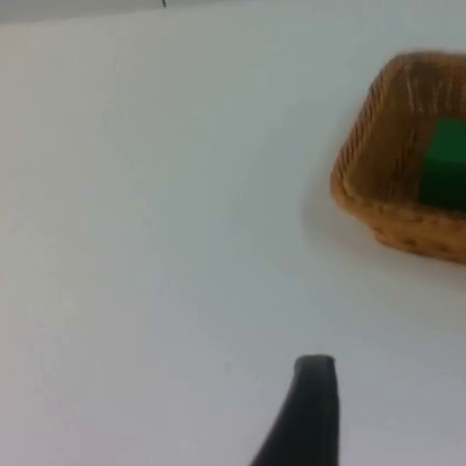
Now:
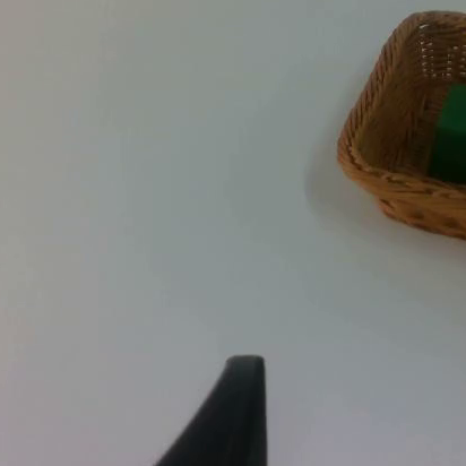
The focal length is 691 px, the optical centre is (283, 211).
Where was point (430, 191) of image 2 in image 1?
[420, 220]
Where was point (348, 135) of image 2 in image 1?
[340, 169]
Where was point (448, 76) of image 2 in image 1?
[434, 109]
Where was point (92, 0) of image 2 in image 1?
[92, 50]
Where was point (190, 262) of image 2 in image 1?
[194, 296]
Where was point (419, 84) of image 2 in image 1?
[406, 118]
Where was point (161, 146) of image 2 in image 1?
[162, 186]
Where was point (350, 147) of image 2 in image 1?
[342, 180]
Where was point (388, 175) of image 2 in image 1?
[380, 206]
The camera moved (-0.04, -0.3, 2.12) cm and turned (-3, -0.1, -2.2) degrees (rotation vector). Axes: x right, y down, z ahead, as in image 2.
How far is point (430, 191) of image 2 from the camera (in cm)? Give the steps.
Match in image 1: (420, 220)
Lens distortion: small
Corrected for the turn = (420, 220) rotated by (3, 0.1, 2.2) degrees = (422, 189)
Disparity in x = 422 - 430 = -8 px, too small to triangulate
Estimated depth: about 43.1 cm
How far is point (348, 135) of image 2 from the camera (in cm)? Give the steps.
Match in image 1: (340, 169)
Lens distortion: small
Corrected for the turn = (340, 169) rotated by (3, 0.1, 2.2) degrees = (344, 135)
Disparity in x = 344 - 348 = -4 px, too small to triangulate
Estimated depth: about 46.5 cm
